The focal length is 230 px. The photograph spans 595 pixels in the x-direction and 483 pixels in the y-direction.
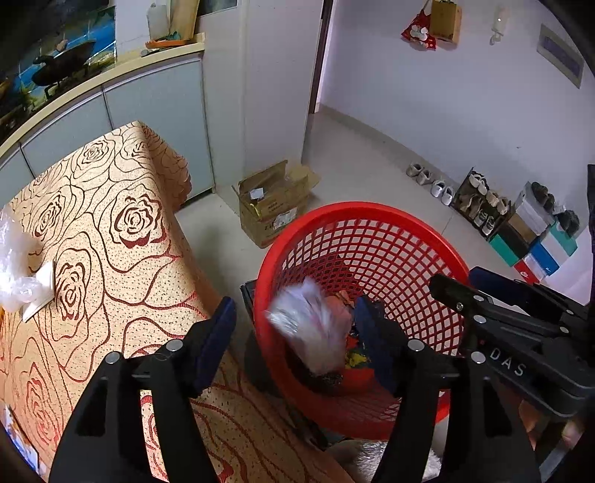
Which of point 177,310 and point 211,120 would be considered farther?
point 211,120

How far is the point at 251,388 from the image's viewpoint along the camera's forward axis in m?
0.111

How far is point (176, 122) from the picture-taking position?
709 mm

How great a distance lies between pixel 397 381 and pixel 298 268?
16.1 centimetres

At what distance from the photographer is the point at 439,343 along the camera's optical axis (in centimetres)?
18.9

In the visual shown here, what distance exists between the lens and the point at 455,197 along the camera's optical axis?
1.324m

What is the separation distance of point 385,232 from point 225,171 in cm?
86.4

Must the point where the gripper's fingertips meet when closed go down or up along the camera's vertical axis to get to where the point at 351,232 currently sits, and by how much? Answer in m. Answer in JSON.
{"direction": "up", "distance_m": 0.047}

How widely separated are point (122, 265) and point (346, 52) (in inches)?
84.11

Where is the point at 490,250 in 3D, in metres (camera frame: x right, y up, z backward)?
(1.339, -0.046, -1.147)

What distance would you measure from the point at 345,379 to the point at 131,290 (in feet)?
0.873

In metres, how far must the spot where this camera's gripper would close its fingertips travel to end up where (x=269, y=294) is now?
0.026

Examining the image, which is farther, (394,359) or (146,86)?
(146,86)

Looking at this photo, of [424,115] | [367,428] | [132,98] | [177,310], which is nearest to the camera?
[367,428]

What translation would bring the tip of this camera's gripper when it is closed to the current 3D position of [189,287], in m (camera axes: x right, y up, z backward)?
(-0.072, 0.005, -0.011)

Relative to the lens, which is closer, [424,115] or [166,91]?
[166,91]

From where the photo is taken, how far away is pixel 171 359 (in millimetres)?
64

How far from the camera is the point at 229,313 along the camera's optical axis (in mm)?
103

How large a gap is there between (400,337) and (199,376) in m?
0.077

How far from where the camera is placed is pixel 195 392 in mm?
60

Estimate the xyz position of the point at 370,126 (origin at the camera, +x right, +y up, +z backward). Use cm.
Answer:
(63.9, 100.6, -170.9)

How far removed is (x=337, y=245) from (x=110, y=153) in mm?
344

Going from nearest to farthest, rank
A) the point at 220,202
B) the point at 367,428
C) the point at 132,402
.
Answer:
the point at 132,402, the point at 367,428, the point at 220,202

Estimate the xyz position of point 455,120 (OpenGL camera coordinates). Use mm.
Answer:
(1128, 871, -1143)

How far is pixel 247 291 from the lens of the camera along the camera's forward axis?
0.337m

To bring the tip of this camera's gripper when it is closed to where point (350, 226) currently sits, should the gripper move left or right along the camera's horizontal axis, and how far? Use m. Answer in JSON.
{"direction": "right", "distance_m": 0.055}

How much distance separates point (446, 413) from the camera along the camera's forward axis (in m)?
0.101
